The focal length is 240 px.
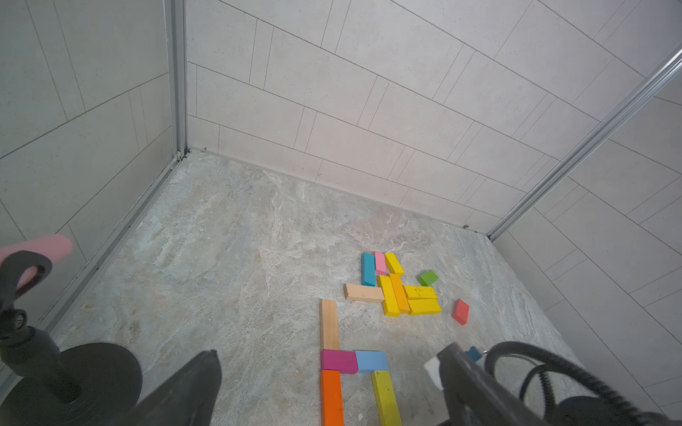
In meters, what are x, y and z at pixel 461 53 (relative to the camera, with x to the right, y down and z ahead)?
(0.317, -0.388, 0.580)

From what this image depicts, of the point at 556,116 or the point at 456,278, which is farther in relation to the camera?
the point at 556,116

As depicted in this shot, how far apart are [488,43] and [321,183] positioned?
54.0 cm

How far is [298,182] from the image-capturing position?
699 mm

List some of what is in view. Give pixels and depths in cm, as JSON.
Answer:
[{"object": "plain wood block", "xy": [329, 325], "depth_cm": 41.3}]

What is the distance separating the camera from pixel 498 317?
611 millimetres

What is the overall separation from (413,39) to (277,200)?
0.481 metres

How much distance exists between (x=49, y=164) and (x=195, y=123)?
373 millimetres

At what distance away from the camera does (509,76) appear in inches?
24.51

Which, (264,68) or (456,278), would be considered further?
(456,278)

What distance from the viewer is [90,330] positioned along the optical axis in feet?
0.984

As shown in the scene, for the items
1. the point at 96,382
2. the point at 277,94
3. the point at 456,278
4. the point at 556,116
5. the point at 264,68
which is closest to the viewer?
the point at 96,382

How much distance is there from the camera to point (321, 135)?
675mm

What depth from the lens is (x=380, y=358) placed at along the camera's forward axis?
407mm

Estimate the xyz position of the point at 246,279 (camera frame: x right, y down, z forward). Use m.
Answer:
(-0.152, 0.093, 0.426)

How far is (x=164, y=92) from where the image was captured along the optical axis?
519 millimetres

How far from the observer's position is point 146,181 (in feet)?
1.705

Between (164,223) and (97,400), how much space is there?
0.882ft
